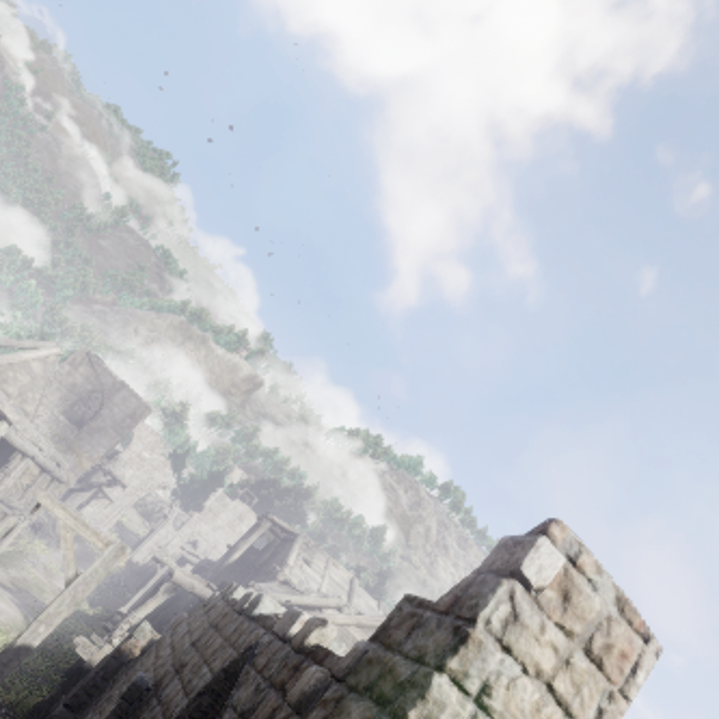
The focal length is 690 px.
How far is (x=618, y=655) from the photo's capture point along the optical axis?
4.22m

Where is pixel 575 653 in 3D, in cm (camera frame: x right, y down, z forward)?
(141, 193, 414)

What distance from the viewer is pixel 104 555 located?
1050 cm

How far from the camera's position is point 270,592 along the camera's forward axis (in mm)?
32238

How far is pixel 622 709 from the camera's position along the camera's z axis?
164 inches

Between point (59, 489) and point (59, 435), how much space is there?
138 inches

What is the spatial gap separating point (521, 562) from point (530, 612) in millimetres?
320

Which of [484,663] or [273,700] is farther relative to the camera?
[273,700]

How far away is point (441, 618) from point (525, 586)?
65 centimetres

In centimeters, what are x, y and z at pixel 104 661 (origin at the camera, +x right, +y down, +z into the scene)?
(-566, 703, 1625)

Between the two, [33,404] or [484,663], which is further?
[33,404]

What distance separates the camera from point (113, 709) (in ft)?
36.4

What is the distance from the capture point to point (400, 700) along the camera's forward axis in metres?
3.98

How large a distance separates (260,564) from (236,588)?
37811 mm

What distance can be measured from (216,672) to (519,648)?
6.17 metres

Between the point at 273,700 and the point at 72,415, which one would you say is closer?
the point at 273,700

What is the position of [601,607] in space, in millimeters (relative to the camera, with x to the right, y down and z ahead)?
(1620, 1676, 4256)

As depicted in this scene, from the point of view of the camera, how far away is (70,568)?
10408 millimetres

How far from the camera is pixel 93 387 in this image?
49971mm

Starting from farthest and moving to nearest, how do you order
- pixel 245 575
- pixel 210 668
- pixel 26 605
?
pixel 245 575
pixel 26 605
pixel 210 668

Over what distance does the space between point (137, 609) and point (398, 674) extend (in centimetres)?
2369

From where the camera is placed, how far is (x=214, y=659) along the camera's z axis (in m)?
9.67

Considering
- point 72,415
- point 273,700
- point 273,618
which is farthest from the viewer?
point 72,415
